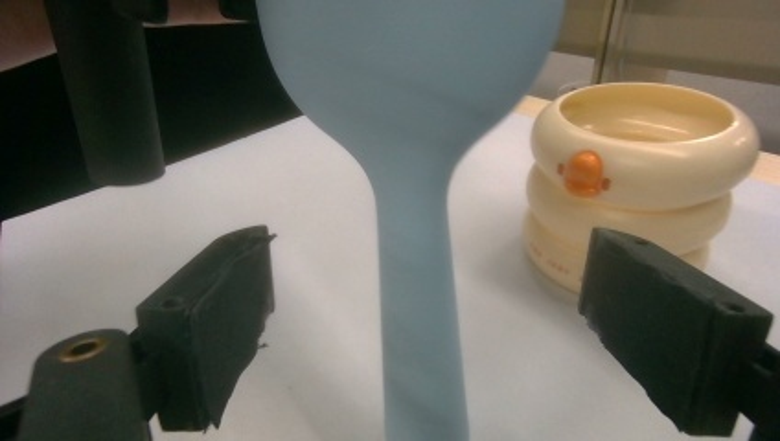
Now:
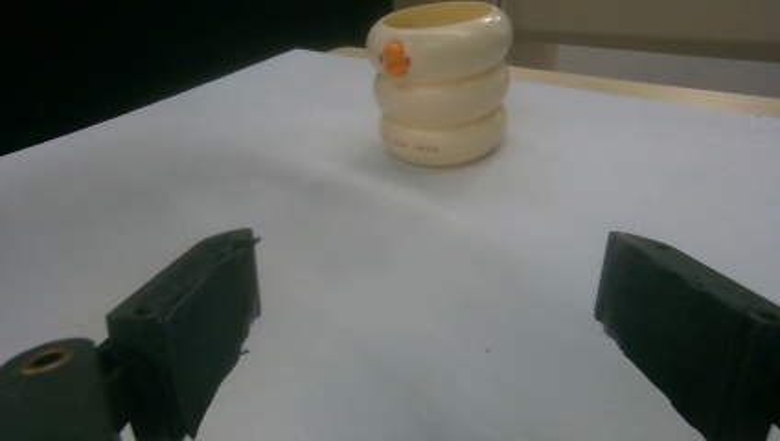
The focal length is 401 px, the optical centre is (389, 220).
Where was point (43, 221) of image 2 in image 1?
[129, 291]
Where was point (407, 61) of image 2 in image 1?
[604, 183]
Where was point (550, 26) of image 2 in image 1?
[669, 50]
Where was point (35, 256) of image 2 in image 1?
hidden
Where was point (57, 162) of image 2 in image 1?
[151, 206]
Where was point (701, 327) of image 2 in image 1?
on the gripper
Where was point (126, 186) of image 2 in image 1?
hidden
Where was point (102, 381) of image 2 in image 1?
on the gripper
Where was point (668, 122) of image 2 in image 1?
out of view
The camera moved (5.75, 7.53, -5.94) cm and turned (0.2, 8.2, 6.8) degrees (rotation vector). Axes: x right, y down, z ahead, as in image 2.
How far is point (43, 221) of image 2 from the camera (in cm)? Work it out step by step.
In image 1: (129, 291)
Lens distortion: small
With the camera's turn undone = (129, 291) rotated by (-0.2, -8.2, -6.8) degrees = (50, 338)
Disparity in y = 338 − 221 = 117 px
Pixels from centre = 338 − 220 = 118 px
Depth = (focal length × move down − pixels from centre × move ahead) ÷ disparity = (401 × 7.53 − 118 × (-5.94)) ÷ 117 = (3019.53 − (-700.92)) ÷ 117 = 3720.45 ÷ 117 = 31.8 cm
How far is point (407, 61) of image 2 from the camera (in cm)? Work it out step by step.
In image 1: (604, 183)
Lens distortion: small
With the camera's turn undone = (604, 183) rotated by (-0.2, -8.2, -6.8) degrees = (530, 166)
Disparity in x = 530 − 407 = 123 px
Pixels from centre = 530 − 389 = 141 px
Depth = (focal length × move right − pixels from centre × move ahead) ÷ disparity = (401 × 5.75 − 141 × (-5.94)) ÷ 123 = (2305.75 − (-837.54)) ÷ 123 = 3143.29 ÷ 123 = 25.6 cm
